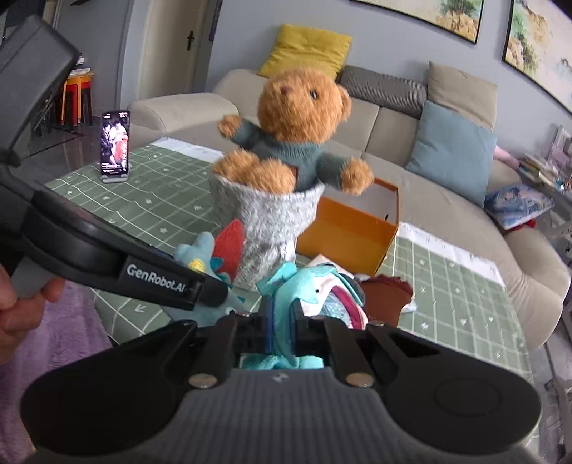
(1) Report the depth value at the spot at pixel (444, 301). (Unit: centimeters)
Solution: 43.9 centimeters
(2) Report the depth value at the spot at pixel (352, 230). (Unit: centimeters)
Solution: 40.0 centimeters
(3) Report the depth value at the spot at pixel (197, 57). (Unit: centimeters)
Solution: 248.9 centimeters
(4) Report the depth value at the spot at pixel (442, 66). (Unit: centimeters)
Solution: 103.0 centimeters
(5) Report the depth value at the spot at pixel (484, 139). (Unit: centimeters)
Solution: 97.7 centimeters
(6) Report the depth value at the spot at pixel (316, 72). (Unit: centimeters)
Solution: 28.4 centimeters
